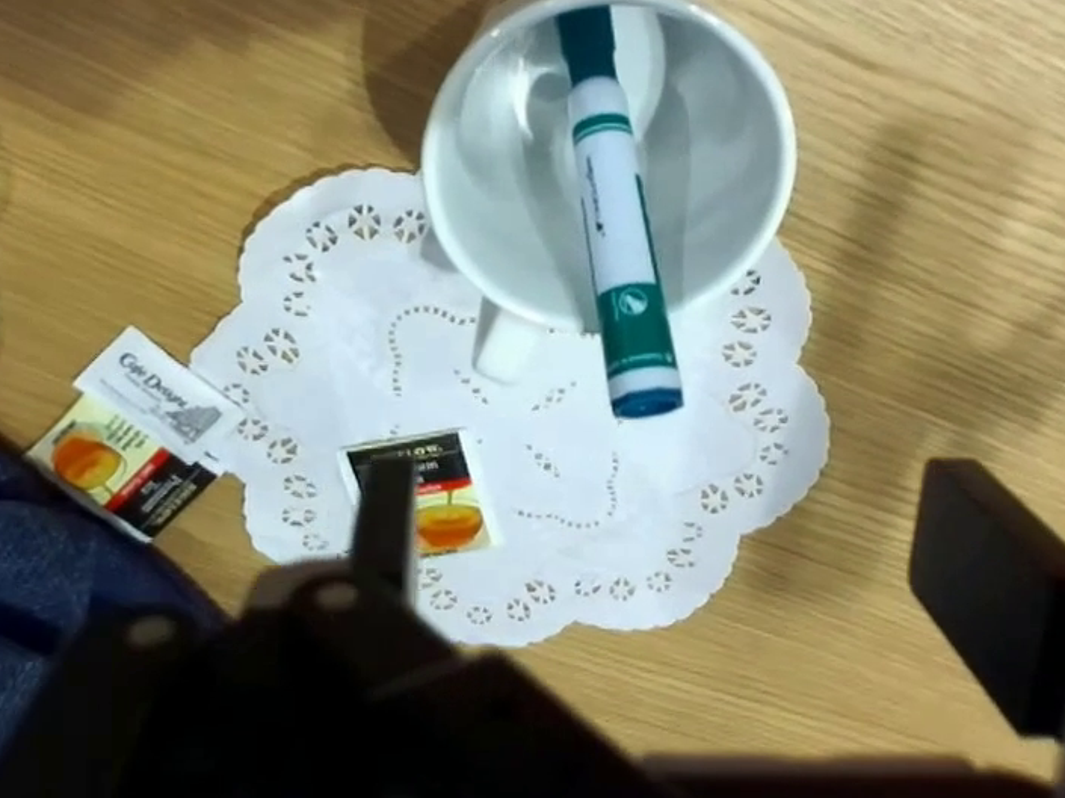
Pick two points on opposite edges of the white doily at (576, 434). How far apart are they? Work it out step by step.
Actual size: about 25.0 cm
Edges: (193, 361), (813, 480)
Size in pixels = sqrt((813 - 193)^2 + (480 - 361)^2) = 631 px
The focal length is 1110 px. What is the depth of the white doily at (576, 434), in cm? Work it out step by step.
Distance = focal length * actual size / size in pixels = 1110 * 25.0 / 631 = 44.0 cm
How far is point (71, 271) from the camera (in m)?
0.405
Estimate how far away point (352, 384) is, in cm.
42.8
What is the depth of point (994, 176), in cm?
37.3
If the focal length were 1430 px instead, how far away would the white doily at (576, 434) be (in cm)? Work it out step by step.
Distance = focal length * actual size / size in pixels = 1430 * 25.0 / 631 = 56.7 cm
